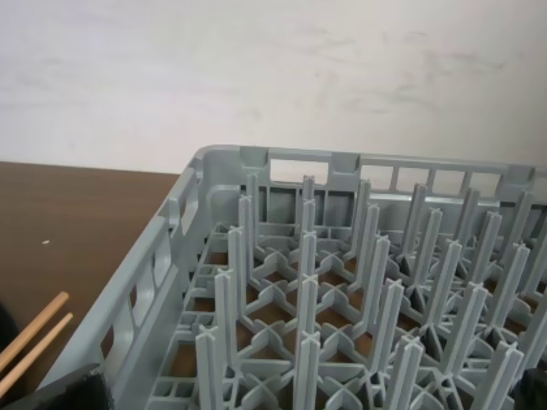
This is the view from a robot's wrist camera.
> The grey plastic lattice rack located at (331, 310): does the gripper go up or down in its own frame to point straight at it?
down
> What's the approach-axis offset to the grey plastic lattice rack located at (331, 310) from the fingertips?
23.5 centimetres
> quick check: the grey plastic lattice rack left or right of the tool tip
right
